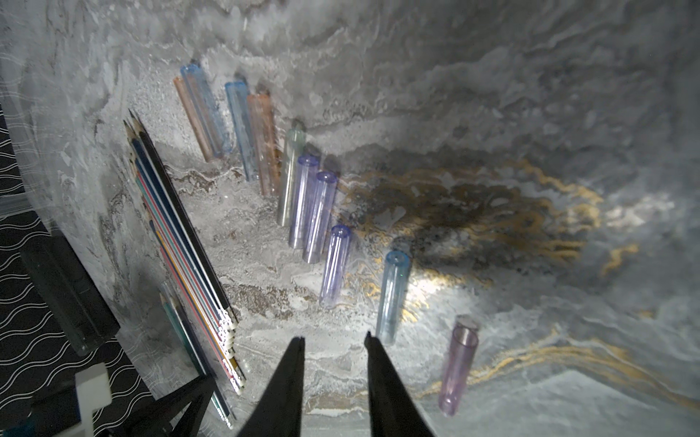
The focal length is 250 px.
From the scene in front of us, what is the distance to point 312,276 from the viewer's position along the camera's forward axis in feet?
0.488

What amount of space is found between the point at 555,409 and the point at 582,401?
0.011 metres

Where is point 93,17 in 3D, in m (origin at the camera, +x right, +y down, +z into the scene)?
(-0.181, -0.136, 0.180)

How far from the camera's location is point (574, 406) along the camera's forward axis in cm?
9.4

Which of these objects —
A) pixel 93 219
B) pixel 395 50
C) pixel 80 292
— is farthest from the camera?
pixel 80 292

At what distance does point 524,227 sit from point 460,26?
6.3 centimetres

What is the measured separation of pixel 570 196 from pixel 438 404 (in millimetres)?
114

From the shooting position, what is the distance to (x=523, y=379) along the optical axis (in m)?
0.101

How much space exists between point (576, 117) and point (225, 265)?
215mm

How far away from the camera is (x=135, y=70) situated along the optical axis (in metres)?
0.174

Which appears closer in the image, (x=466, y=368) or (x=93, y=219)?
(x=466, y=368)

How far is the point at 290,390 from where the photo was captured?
0.071 m

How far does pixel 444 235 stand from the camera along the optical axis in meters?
0.098

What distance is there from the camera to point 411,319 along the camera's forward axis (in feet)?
0.395

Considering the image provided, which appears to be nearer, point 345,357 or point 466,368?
point 466,368

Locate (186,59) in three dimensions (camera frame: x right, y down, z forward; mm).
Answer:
(-89, -84, 142)

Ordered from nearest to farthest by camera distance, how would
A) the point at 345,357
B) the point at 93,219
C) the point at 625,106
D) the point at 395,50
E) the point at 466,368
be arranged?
1. the point at 625,106
2. the point at 395,50
3. the point at 466,368
4. the point at 345,357
5. the point at 93,219

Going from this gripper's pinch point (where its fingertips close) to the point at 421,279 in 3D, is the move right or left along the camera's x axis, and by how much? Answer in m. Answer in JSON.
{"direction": "right", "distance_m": 0.036}

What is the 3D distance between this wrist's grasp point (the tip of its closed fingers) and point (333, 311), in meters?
0.054

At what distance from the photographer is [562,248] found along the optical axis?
7.9 cm

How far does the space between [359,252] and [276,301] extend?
0.088 meters

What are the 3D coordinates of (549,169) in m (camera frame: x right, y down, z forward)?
(0.065, -0.013, 0.075)

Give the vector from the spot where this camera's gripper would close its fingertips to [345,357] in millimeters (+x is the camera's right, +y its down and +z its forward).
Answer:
(4, 35, 62)

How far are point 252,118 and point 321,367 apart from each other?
0.522ft

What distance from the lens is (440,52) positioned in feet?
0.259

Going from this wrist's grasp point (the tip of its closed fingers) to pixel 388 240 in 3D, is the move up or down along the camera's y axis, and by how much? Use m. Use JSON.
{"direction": "up", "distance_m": 0.039}

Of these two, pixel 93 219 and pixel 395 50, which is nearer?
pixel 395 50
